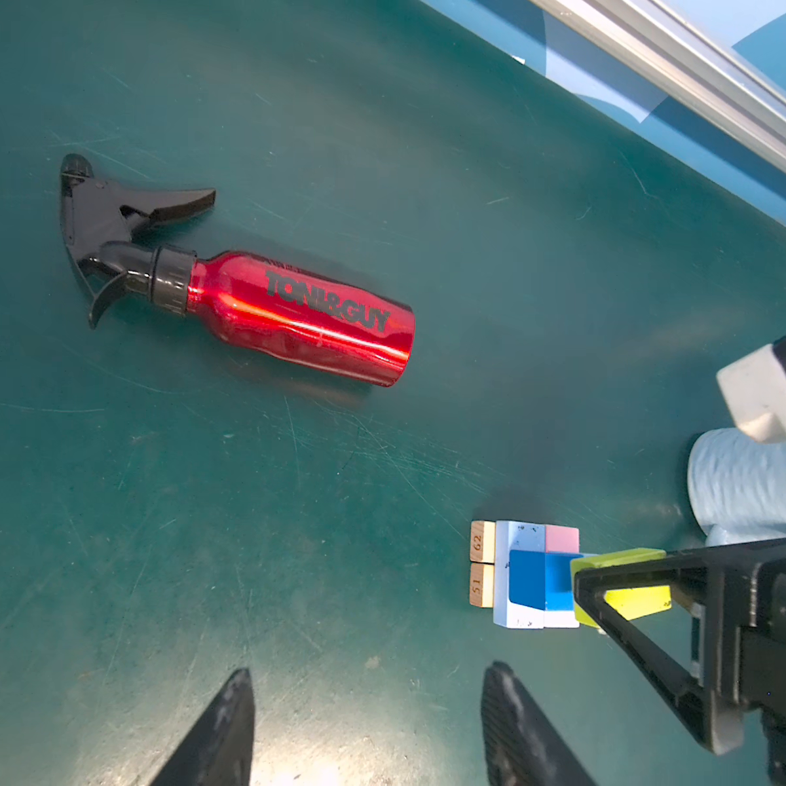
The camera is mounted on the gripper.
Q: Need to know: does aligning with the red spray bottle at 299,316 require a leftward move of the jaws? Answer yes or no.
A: yes
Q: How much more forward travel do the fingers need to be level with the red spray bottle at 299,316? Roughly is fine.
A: 162 millimetres
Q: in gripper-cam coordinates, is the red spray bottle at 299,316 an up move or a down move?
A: up
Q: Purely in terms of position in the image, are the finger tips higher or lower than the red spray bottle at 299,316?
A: lower
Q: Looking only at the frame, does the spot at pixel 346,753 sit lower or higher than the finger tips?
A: lower
